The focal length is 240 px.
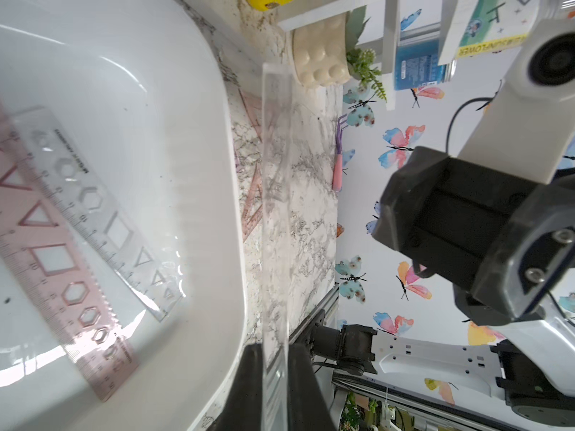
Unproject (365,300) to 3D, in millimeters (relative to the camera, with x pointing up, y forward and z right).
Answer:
(-279, 854, 268)

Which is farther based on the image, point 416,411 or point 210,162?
point 416,411

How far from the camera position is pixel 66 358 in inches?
5.41

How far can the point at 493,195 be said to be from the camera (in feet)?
0.455

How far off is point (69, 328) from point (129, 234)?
0.210ft

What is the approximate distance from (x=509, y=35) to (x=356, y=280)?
685 mm

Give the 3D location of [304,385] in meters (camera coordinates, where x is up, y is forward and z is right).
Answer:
(-0.047, 0.071, 0.005)

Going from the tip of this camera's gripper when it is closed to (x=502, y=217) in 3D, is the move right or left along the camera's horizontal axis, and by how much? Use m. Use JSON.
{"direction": "right", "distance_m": 0.122}

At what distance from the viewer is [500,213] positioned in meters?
0.137

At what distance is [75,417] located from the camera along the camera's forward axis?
141 mm

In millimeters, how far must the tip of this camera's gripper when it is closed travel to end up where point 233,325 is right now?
125

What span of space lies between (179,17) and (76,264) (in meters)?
0.150

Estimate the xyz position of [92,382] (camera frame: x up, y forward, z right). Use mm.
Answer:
(-105, 151, -131)

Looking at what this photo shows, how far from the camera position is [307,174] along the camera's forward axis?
515 millimetres

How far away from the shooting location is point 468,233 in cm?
14.6

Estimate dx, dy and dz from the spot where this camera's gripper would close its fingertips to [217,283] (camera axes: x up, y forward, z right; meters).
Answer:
(-0.005, 0.116, -0.056)

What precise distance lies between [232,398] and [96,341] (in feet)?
0.483

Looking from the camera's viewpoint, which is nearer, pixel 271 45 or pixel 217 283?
pixel 217 283

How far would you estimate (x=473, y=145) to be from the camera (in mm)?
159

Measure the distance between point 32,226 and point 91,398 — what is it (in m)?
0.113

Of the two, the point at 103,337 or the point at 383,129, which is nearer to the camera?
the point at 103,337

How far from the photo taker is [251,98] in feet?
1.038

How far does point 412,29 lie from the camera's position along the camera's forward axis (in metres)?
0.716

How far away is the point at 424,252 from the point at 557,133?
85 mm

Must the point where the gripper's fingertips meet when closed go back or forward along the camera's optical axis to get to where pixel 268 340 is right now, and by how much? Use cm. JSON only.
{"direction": "back", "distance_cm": 2.2}

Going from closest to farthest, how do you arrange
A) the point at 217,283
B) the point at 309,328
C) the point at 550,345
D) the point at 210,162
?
the point at 210,162, the point at 217,283, the point at 550,345, the point at 309,328

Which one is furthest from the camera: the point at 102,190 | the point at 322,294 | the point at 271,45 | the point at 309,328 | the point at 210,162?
the point at 322,294
